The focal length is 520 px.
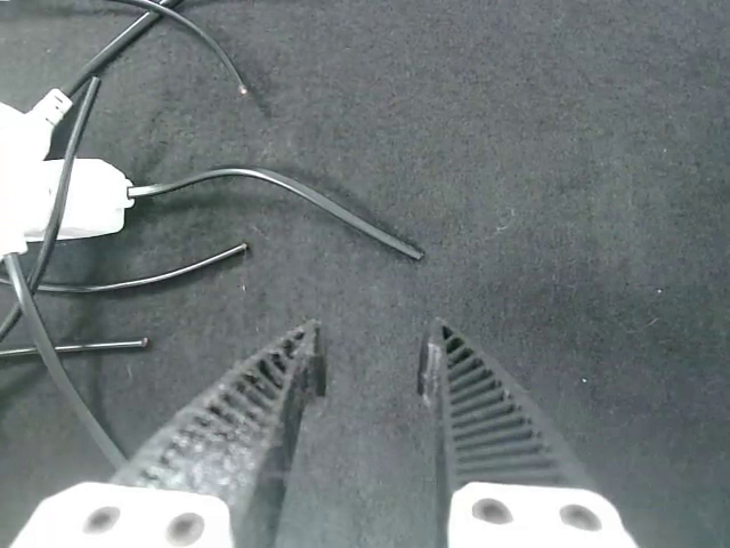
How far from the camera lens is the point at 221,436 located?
0.092 metres

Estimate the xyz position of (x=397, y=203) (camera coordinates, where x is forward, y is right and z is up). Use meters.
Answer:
(0.208, 0.016, 0.025)

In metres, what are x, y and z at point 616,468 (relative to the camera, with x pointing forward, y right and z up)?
(0.179, 0.089, -0.070)

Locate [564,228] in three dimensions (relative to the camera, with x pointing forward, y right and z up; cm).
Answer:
(19.7, 7.8, 1.4)

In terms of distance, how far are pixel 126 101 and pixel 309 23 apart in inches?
3.53

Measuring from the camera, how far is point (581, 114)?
0.205 meters

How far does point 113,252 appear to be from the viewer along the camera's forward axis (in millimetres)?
221

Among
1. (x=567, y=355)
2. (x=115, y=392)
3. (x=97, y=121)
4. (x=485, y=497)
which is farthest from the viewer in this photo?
(x=97, y=121)

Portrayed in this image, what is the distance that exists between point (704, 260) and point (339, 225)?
0.444 ft

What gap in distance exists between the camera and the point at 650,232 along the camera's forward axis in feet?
0.632

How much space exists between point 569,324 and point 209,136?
0.544 feet

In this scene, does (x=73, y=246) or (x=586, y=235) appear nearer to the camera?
(x=586, y=235)

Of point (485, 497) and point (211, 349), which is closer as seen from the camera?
point (485, 497)

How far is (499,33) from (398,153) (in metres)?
0.066

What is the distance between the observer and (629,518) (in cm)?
17.5

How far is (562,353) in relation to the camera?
0.618 feet

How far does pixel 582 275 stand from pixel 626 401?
46 mm

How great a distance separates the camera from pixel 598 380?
18.5cm

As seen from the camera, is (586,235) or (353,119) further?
(353,119)

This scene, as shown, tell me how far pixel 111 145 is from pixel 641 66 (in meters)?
0.225

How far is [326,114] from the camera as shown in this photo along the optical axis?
0.220 m

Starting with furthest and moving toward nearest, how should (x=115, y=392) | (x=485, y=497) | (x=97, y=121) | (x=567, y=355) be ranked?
(x=97, y=121) → (x=115, y=392) → (x=567, y=355) → (x=485, y=497)

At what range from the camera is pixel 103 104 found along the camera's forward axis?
0.236 metres
